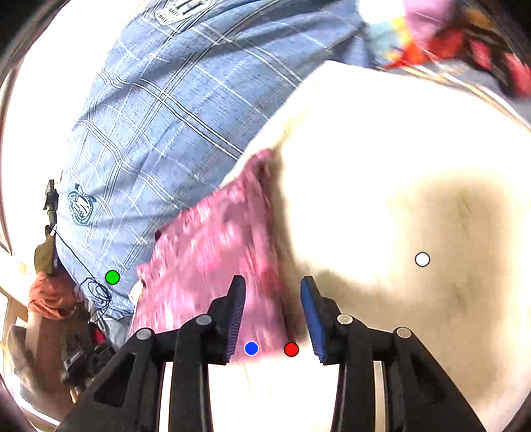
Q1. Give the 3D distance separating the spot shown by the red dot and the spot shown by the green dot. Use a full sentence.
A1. The spot shown by the green dot lies at a distance from the spot shown by the red dot of about 633 mm.

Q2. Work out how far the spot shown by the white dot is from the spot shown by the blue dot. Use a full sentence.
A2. Going straight from the spot shown by the white dot to the spot shown by the blue dot covers 122 mm.

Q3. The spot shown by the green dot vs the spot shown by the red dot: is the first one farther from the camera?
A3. yes

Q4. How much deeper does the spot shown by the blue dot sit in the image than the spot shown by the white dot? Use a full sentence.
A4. The extra depth of the spot shown by the blue dot over the spot shown by the white dot is 40 mm.

